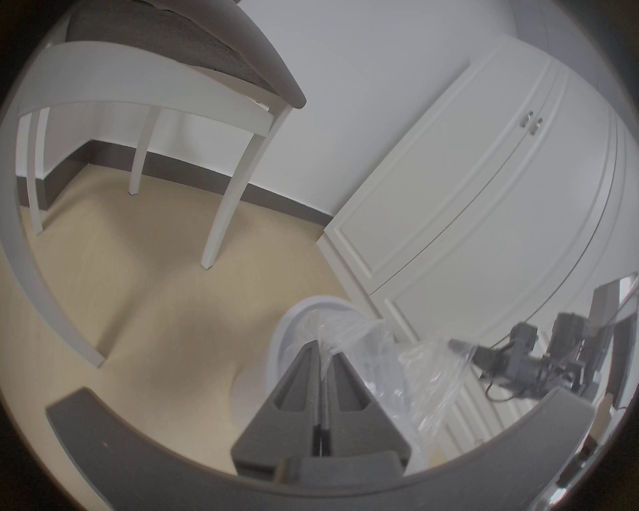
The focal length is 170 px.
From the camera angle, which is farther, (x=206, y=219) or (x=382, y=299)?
(x=382, y=299)

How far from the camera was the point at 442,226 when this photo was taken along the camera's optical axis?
1.644 ft

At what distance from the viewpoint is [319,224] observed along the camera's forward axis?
1137mm

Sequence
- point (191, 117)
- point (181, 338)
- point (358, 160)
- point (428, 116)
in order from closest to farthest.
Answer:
1. point (181, 338)
2. point (191, 117)
3. point (428, 116)
4. point (358, 160)

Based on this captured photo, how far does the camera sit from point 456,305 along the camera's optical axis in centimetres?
44.5

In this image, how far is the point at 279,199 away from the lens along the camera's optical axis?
842 mm

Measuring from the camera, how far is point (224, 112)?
5.36 inches

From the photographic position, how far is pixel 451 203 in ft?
1.581

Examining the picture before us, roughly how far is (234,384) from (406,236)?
0.660 metres

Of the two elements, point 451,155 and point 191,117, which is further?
point 451,155

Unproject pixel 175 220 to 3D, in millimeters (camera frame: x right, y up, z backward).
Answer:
(-438, 109, -426)

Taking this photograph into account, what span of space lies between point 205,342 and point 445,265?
68.8 centimetres

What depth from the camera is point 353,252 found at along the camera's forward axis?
29.06 inches

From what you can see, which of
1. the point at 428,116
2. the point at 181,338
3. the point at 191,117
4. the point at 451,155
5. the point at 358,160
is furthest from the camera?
the point at 358,160

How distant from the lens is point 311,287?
0.632m

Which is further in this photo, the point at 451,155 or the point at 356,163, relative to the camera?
the point at 356,163

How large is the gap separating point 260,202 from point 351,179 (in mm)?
537

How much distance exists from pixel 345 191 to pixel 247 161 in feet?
2.711

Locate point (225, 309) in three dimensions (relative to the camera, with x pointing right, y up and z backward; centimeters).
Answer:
(-21.9, -12.7, -36.5)

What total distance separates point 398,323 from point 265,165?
826 mm

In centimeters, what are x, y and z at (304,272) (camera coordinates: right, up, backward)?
(-5.6, -6.6, -67.0)

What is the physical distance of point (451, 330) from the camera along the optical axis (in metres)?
0.444

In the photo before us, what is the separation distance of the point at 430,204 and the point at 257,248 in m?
0.640
